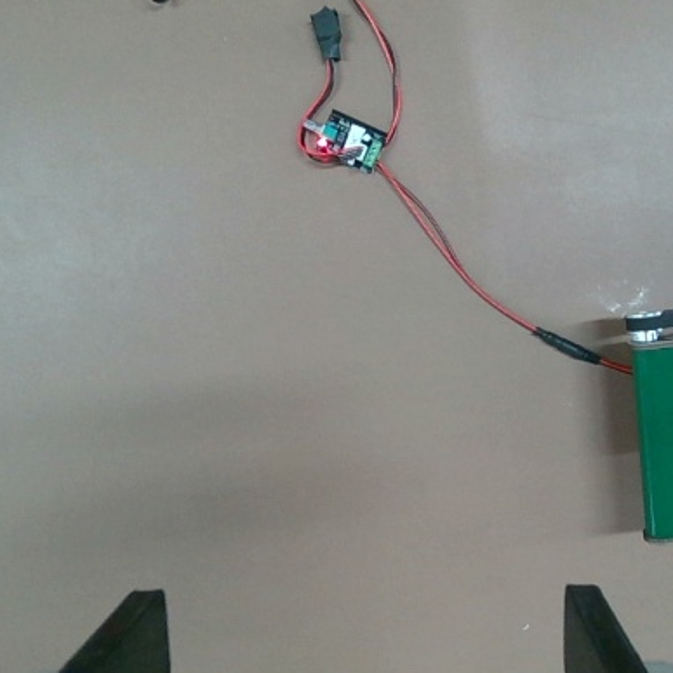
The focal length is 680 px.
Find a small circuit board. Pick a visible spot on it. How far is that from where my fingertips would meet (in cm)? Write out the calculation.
Where the fingertips would meet: at (370, 603), depth ~ 16.4 cm
Small circuit board: at (346, 136), depth ~ 54.0 cm
Forward = object depth - fingertip depth = 54.0 - 16.4 = 37.6 cm
Right of the fingertips ~ -4.2 cm
Down from the fingertips ~ -23.2 cm
Straight-line distance = sqrt(forward**2 + right**2 + down**2) = sqrt(37.6**2 + (-4.2)**2 + (-23.2)**2) = 44.4 cm
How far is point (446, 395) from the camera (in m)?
0.58
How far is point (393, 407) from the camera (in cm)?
57.8
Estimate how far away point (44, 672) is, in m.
0.62
